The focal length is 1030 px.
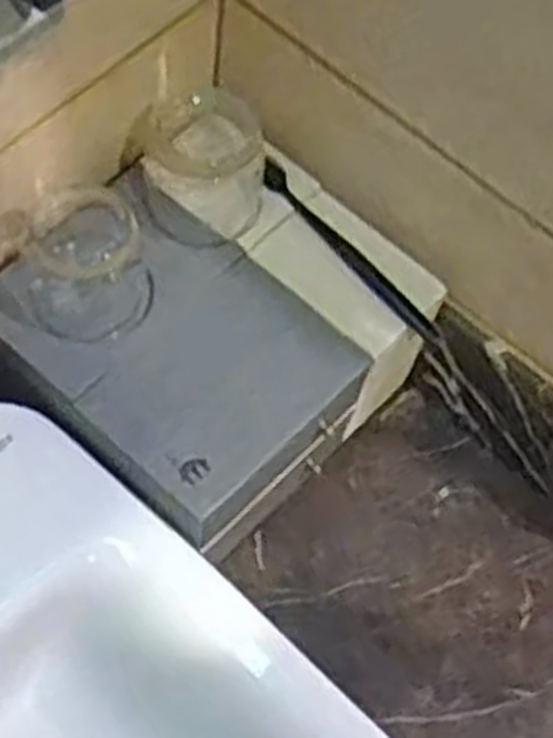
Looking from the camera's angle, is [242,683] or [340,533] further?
[340,533]

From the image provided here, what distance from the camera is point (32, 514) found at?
674mm

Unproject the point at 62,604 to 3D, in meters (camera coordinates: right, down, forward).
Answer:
(-0.139, 0.153, 0.653)

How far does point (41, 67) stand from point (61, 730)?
0.41 meters

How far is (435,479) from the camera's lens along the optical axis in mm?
827

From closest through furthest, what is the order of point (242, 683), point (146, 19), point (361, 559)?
point (242, 683) → point (146, 19) → point (361, 559)

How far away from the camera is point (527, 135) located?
0.64 metres

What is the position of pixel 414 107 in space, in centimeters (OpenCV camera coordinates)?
(8.5, -16.0, 69.3)

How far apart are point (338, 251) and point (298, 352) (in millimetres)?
80

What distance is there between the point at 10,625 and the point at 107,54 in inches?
14.77

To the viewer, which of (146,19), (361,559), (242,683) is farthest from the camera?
(361,559)

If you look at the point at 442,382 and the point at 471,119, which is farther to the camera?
the point at 442,382

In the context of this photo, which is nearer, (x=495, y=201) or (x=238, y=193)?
(x=495, y=201)

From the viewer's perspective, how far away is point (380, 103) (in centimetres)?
71.2

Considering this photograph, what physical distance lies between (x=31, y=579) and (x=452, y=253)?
366 millimetres

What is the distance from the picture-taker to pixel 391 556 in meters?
0.79

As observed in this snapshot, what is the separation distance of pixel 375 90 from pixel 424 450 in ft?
0.92

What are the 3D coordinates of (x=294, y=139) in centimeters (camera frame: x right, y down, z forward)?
(1.1, -16.3, 79.1)

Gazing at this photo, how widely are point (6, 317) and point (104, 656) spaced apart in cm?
23.7

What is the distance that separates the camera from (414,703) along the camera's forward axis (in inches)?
29.09

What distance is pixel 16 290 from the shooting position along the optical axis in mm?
709

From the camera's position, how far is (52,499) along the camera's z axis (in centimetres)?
67.8

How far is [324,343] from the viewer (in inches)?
28.79
